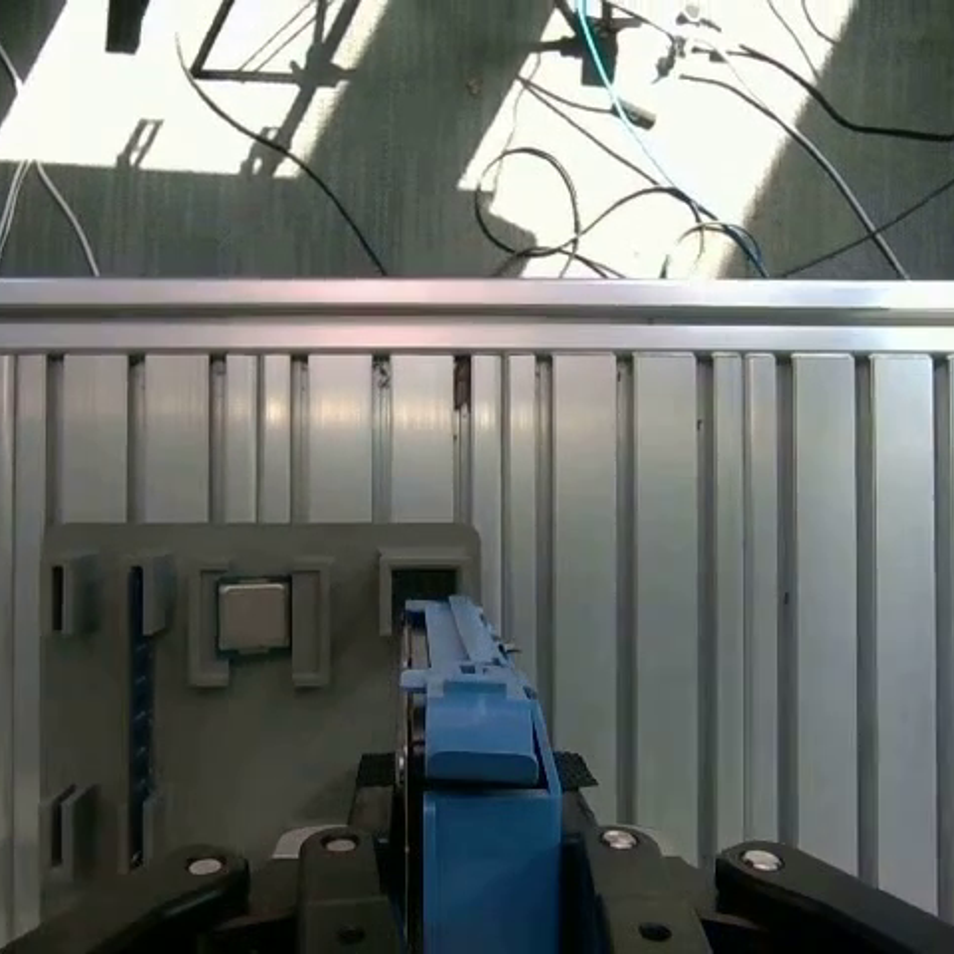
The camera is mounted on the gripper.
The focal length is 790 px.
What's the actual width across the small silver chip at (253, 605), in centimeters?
I'd estimate 3.2 cm.

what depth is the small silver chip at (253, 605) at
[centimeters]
Looks like 36.4 cm.

